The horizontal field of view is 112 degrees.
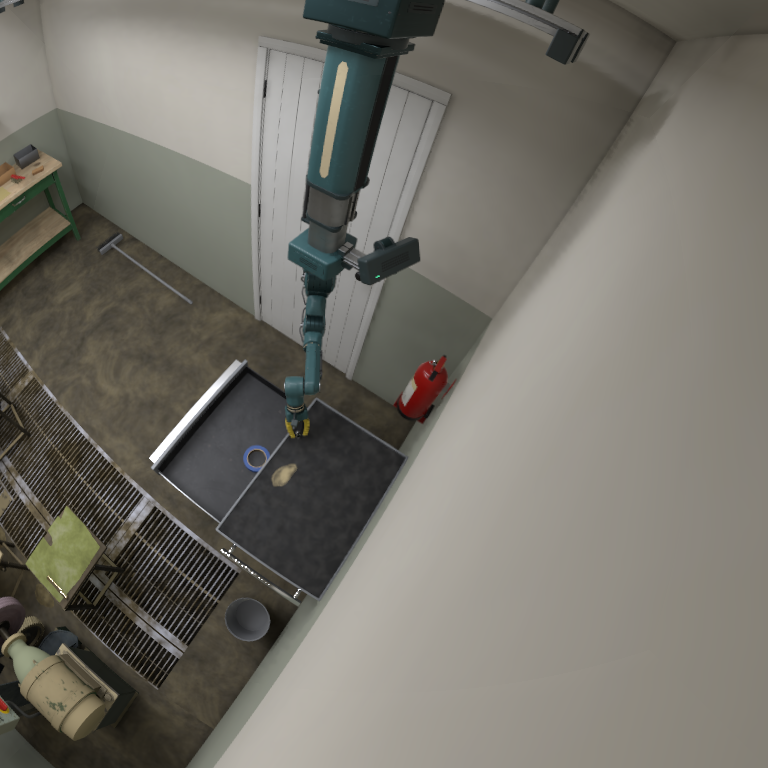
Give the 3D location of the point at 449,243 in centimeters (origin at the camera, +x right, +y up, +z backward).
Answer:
(27.9, 59.8, -158.5)

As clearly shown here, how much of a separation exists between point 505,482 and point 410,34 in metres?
0.870

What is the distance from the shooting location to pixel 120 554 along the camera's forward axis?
6.198ft

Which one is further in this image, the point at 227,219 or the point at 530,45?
the point at 227,219

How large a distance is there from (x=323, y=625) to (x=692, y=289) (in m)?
1.001

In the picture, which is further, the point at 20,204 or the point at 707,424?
the point at 20,204

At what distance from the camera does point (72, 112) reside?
6.671 feet

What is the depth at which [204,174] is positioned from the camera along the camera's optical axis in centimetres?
197.1

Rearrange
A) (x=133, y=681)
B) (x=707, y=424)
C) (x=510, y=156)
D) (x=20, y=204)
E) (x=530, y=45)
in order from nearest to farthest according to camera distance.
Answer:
(x=707, y=424)
(x=530, y=45)
(x=510, y=156)
(x=133, y=681)
(x=20, y=204)

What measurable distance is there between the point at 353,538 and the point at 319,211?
44.76 inches

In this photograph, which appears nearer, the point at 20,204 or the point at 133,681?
the point at 133,681

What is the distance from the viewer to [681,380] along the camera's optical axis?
190 millimetres

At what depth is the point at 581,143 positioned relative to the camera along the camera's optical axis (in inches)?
39.21

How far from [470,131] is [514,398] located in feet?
3.587

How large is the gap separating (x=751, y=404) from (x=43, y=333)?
3.736 m

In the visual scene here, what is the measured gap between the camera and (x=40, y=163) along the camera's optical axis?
2.080m

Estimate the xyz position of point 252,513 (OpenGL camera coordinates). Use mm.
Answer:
(-489, -481, -1352)

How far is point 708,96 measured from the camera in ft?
0.947

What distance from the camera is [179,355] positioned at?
102.04 inches

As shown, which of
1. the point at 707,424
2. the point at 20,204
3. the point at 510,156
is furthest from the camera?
the point at 20,204

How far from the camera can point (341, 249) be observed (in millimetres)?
1199

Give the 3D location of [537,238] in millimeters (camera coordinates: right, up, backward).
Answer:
(585, 555, -1352)

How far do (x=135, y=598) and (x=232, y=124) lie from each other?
2850 millimetres
